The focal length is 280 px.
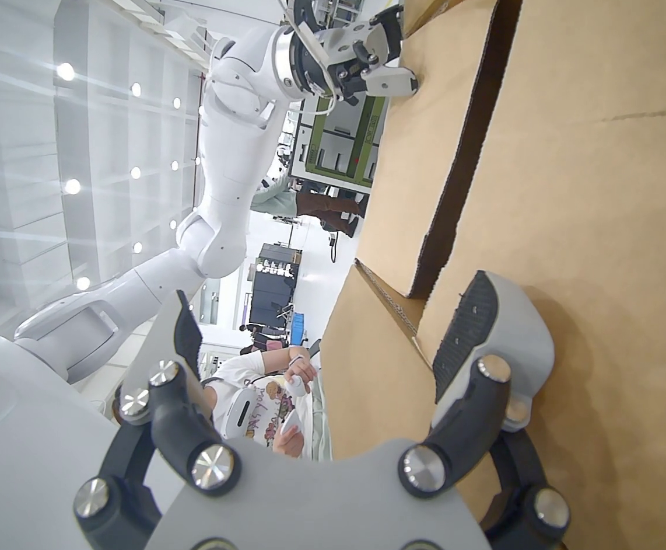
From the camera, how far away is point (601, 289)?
0.072 m

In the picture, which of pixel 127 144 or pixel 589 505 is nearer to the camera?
pixel 589 505

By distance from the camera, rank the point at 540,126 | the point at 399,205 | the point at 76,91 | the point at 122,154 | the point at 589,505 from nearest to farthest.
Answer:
1. the point at 589,505
2. the point at 540,126
3. the point at 399,205
4. the point at 76,91
5. the point at 122,154

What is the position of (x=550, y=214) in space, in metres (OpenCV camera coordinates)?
(0.072, -0.020, 0.089)

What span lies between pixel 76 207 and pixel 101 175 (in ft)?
2.208

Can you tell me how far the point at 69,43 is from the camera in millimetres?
3504

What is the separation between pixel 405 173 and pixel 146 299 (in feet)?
1.501

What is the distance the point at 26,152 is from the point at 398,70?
551.5 cm

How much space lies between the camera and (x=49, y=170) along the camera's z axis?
147.96 inches

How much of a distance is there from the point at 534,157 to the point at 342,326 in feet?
0.790

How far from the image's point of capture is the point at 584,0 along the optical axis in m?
0.077

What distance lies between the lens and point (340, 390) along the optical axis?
0.252 m

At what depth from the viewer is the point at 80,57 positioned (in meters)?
3.696

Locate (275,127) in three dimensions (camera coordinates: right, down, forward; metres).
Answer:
(-0.083, -0.205, 0.384)

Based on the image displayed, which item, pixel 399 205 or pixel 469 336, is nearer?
pixel 469 336

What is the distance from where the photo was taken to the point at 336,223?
10.099ft

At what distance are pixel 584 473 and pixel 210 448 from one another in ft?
0.319

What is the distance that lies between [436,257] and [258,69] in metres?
0.313

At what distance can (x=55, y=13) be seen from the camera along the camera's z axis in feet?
10.471

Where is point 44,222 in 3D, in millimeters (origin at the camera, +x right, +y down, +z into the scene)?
(-4296, -787, 3843)

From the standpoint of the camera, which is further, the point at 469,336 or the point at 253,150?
the point at 253,150

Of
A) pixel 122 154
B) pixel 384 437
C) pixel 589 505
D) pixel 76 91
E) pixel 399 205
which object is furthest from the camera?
pixel 122 154

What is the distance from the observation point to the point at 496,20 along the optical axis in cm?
15.7
